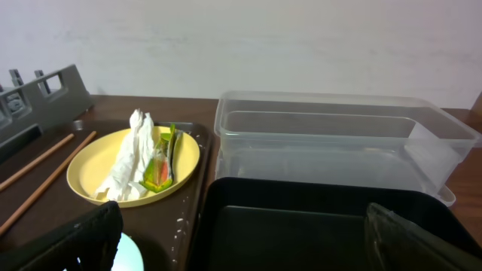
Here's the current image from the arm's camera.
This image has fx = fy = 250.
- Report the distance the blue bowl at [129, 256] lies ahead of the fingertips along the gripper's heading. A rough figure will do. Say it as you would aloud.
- seventy-eight millimetres
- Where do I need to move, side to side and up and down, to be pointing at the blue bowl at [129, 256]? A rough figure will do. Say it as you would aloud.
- left by ninety-seven millimetres; down by one hundred sixteen millimetres
